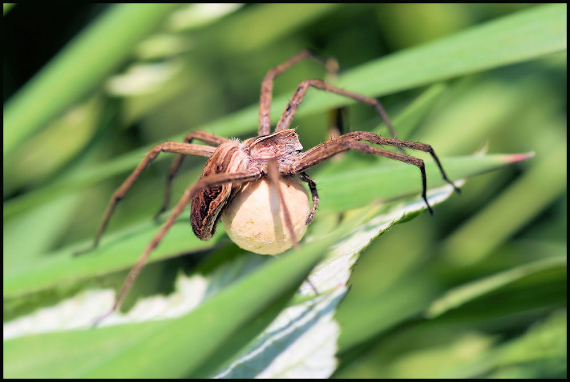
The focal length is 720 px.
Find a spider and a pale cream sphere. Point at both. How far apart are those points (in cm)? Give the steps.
Spider: pixel (259, 163), depth ≈ 7.3 cm
Pale cream sphere: pixel (266, 216), depth ≈ 6.7 cm
Difference in the image plane ≈ 0.5 cm
Depth difference = 7.3 − 6.7 = 0.6 cm
Straight-line distance = √(difference in the image plane² + depth difference²) = √(0.5² + 0.6²) = 0.8 cm
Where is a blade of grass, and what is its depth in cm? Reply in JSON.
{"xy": [375, 80], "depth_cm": 8.3}
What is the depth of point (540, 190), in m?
0.101
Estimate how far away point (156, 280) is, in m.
0.102
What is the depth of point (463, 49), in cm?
8.0
